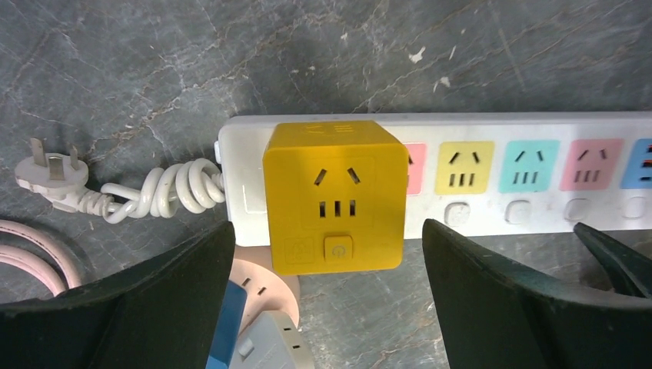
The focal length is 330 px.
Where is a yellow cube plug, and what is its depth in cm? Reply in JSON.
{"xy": [334, 161], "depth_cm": 13.3}
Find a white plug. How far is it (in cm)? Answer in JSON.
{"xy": [51, 173], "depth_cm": 19.3}
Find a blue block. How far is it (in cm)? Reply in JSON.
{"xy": [224, 337], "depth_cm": 18.1}
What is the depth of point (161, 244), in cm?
23.8
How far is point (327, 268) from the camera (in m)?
0.149
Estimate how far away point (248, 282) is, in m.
0.221
